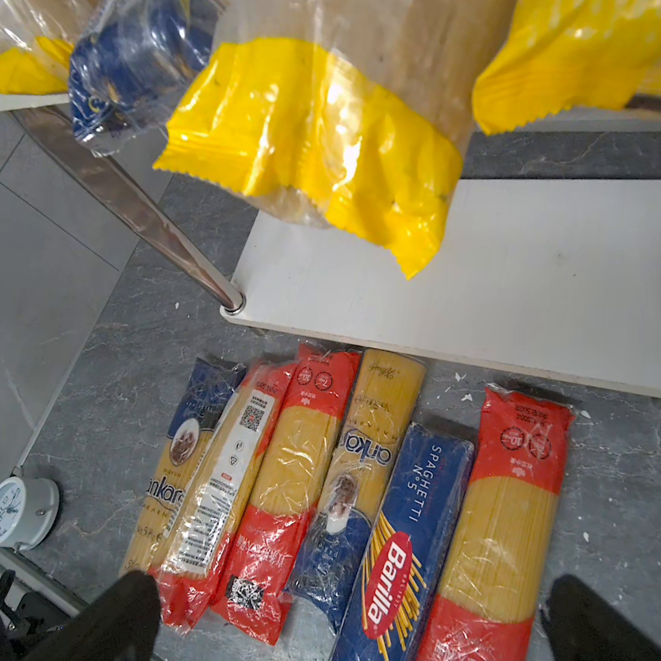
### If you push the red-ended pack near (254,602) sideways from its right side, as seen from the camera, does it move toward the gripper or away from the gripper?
Away from the gripper.

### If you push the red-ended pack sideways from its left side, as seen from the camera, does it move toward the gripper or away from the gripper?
Toward the gripper.

